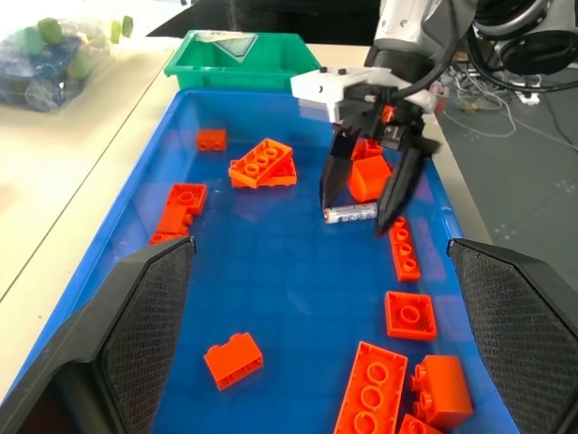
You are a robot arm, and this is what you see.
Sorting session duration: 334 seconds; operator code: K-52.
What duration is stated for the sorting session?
334 seconds
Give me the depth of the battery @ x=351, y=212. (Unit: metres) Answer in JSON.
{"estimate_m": 0.303}
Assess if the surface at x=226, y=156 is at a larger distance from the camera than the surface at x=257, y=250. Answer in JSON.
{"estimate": true}
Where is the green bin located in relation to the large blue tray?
The green bin is next to the far end of the blue tray.
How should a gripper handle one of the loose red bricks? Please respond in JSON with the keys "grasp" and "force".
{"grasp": "close the fingers on two opposite flat sides", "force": "moderate"}
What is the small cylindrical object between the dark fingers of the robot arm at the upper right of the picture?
It is a battery.
